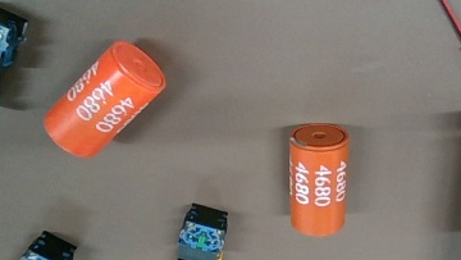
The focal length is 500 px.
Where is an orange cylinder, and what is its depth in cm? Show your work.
Pixel: (123, 80)
Edges: (58, 146), (147, 57)
Span in the image = √((147 - 58)² + (146 - 57)²) = 126 px
Physical span ≈ 9.0 cm
Depth = focal length × physical span / span in the image = 500 × 9.0 / 126 = 35.7 cm
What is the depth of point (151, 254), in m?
0.451
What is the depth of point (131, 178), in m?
0.418
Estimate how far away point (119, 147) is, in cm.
40.5
